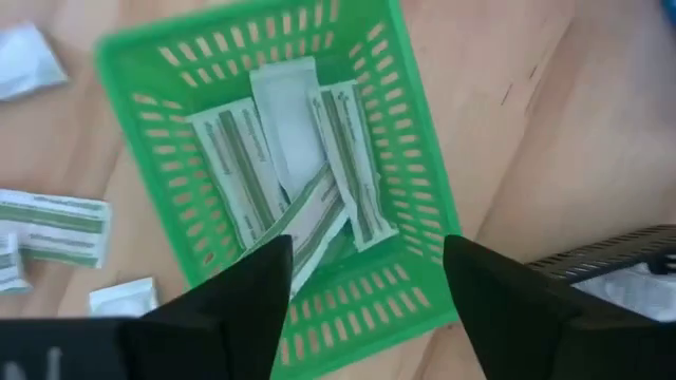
Distance from the jaw tips to the green basket seen at (407, 137) along the approach axis?
Answer: 5.8cm
To aim at the green basket seen at (407, 137), where should the TCP go, across and up or down?
Answer: 2.0cm to the right; 2.6cm up
